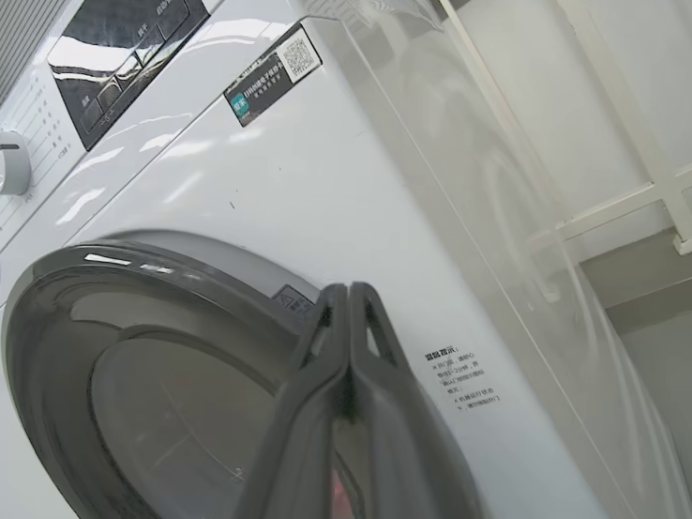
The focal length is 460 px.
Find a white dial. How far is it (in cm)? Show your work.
Pixel: (3, 164)
Endpoints: (0, 129), (2, 195)
Apparent size = sqrt((2 - 0)^2 + (195 - 129)^2) = 66 px
Real size ≈ 5.9 cm
Depth = focal length * real size / apparent size = 460 * 5.9 / 66 = 41.1 cm
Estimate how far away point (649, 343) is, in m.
0.944
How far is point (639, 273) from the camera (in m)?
1.068
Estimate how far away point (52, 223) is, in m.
0.402
